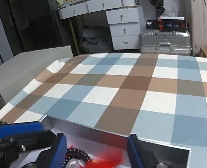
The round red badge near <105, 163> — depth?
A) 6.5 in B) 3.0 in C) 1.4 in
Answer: A) 6.5 in
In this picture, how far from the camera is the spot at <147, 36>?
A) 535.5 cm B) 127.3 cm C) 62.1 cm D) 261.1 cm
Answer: B) 127.3 cm
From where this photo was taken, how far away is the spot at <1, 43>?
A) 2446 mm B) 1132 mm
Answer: A) 2446 mm
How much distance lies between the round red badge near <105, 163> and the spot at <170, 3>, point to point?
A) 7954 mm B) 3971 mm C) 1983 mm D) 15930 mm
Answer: C) 1983 mm
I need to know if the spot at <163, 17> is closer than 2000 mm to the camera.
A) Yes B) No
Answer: A) Yes
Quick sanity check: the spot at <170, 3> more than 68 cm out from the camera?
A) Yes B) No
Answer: A) Yes
